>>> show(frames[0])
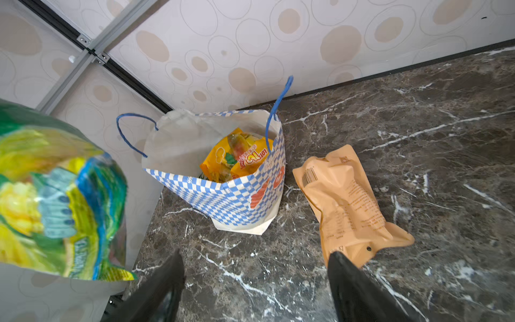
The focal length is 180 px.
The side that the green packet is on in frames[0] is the left.
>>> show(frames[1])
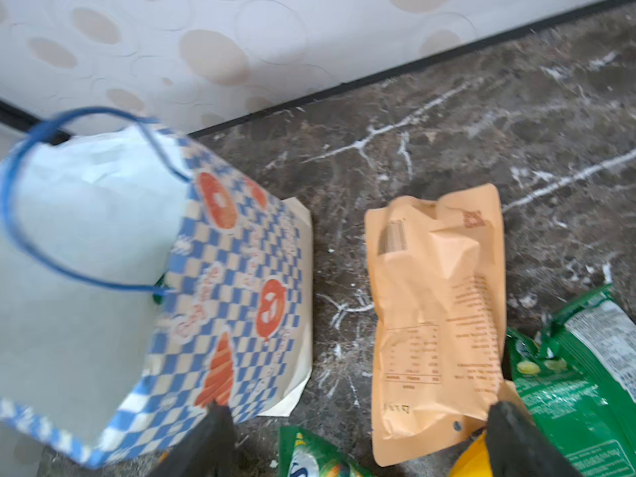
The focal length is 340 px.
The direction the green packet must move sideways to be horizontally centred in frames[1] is left.
